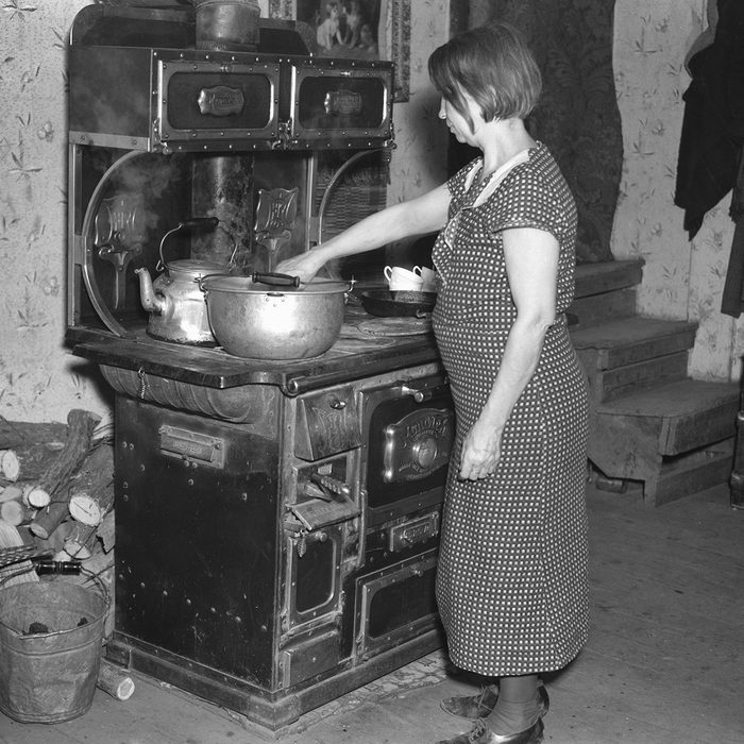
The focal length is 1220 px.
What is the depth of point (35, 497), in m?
3.404
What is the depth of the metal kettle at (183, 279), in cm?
310.5
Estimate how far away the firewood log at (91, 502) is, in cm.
343.8
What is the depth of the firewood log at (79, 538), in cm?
342.2
